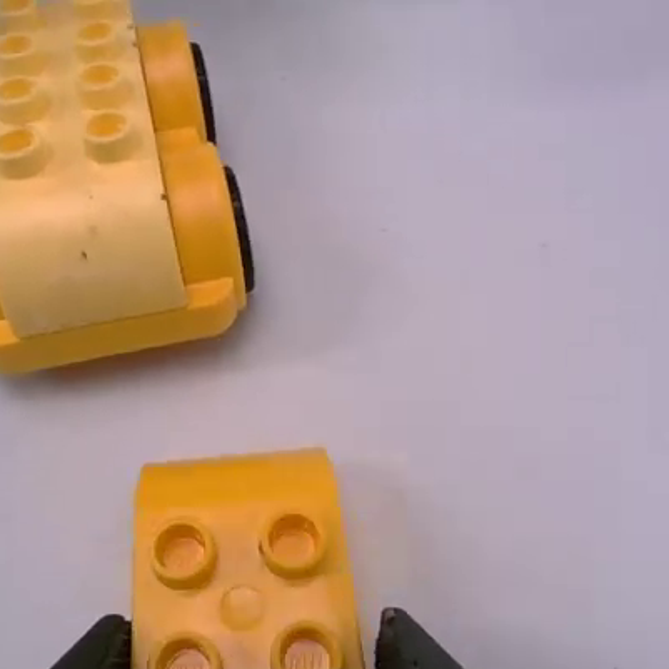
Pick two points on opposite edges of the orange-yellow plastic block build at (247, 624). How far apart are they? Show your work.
Actual size ≈ 3.0 cm
Opposite edges: (134, 624), (356, 624)
Size in pixels = 356 - 134 = 222 px
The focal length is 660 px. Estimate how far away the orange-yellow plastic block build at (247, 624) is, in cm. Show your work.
Depth = focal length · actual size / size in pixels = 660 · 3.0 / 222 = 8.9 cm
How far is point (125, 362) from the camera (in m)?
0.140
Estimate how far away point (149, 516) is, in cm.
9.7
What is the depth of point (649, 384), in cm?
13.0
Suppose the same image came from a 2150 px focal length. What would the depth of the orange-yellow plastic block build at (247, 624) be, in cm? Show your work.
Depth = focal length · actual size / size in pixels = 2150 · 3.0 / 222 = 29.1 cm
